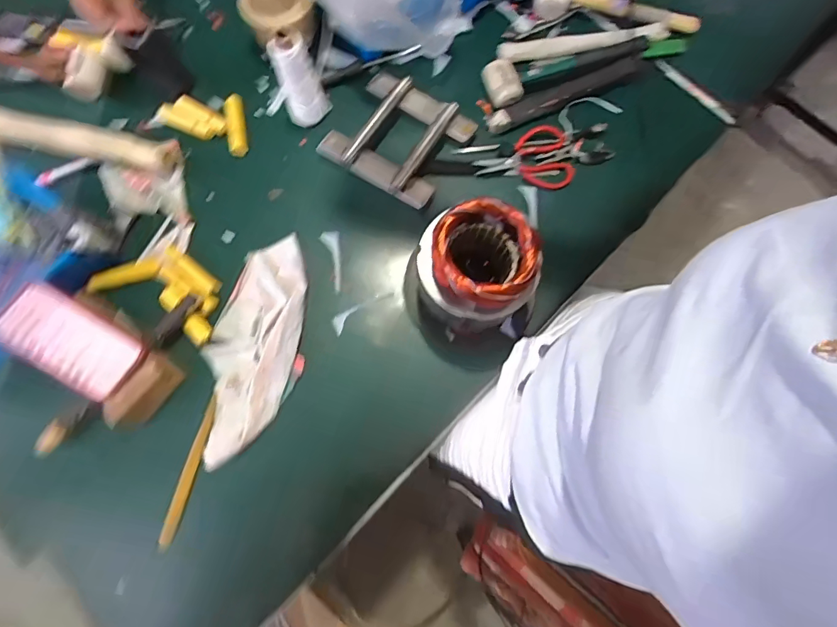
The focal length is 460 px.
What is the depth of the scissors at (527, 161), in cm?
74.5
